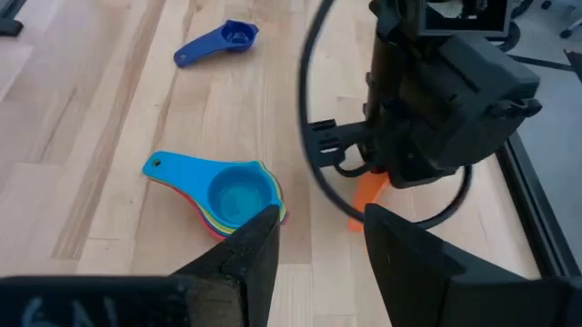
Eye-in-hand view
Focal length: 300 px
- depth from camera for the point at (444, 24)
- 19.6 cm.
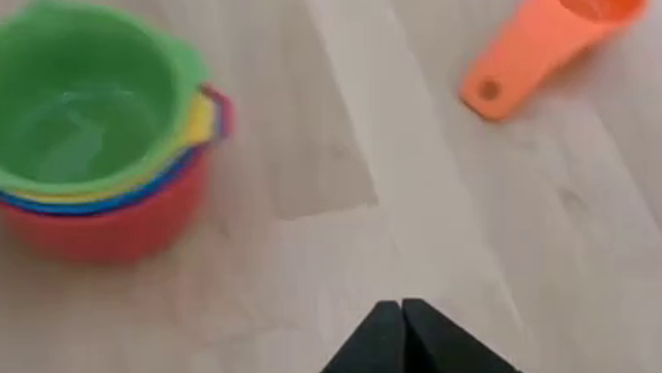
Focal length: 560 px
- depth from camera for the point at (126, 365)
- 20.4 cm.
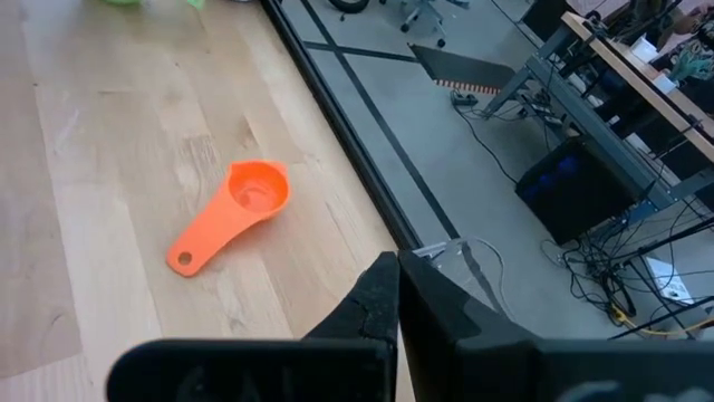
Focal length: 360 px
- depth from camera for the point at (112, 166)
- 31.9 cm.
